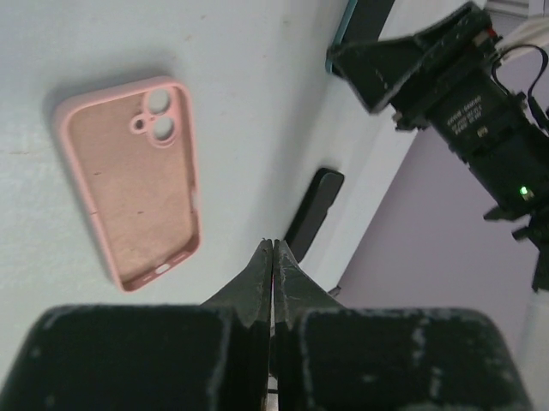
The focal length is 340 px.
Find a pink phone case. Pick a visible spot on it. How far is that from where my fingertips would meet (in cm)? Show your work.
Where the fingertips would meet: at (273, 248), depth ≈ 14.9 cm
Pink phone case: at (135, 179), depth ≈ 21.5 cm
Ahead = object depth − fingertip depth = 21.5 − 14.9 = 6.6 cm
Right of the fingertips ≈ -8.9 cm
Down from the fingertips ≈ -3.6 cm
Distance = √(ahead² + right² + down²) = √(6.6² + (-8.9)² + (-3.6)²) = 11.7 cm
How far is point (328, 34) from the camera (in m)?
0.29
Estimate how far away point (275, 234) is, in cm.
42.1
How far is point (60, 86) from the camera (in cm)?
15.6
